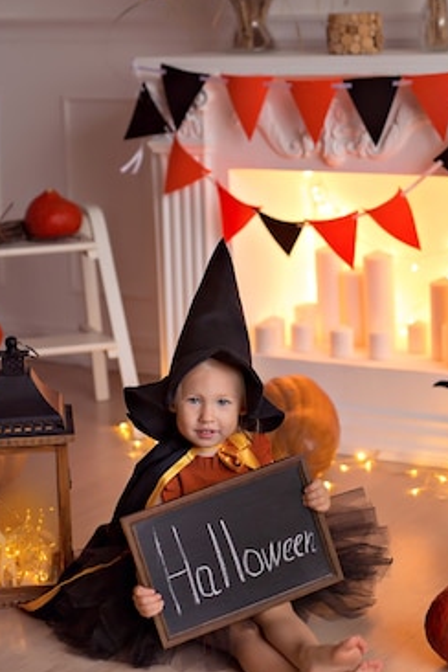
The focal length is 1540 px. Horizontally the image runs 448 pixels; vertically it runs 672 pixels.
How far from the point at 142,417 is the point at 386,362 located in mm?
1191

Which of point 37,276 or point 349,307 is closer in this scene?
point 349,307

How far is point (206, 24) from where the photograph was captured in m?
4.39

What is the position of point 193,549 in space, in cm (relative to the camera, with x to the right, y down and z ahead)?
(-5, 37, 268)

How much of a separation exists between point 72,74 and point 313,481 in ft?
7.52

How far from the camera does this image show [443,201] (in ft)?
13.4

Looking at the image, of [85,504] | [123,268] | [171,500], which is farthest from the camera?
[123,268]

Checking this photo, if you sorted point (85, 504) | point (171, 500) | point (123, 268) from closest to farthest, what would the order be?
point (171, 500), point (85, 504), point (123, 268)

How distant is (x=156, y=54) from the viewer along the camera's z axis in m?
4.52

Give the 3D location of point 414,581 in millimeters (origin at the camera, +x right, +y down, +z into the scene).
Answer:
(370, 477, 3020)

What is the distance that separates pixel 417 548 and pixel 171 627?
731mm

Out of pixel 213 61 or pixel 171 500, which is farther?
pixel 213 61

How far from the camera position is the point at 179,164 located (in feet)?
12.9

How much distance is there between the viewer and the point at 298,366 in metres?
3.94

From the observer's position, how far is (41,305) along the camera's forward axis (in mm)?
4948

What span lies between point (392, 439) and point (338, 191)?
740 mm

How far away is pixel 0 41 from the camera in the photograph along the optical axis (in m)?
4.82

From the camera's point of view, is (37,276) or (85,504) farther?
(37,276)

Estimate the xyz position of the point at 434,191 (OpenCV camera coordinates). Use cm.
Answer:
(56, -38, 407)

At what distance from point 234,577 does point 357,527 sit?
1.02 feet

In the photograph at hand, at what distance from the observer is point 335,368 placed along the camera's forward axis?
3.89 metres

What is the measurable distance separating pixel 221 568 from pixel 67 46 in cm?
242

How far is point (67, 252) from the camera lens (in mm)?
4524
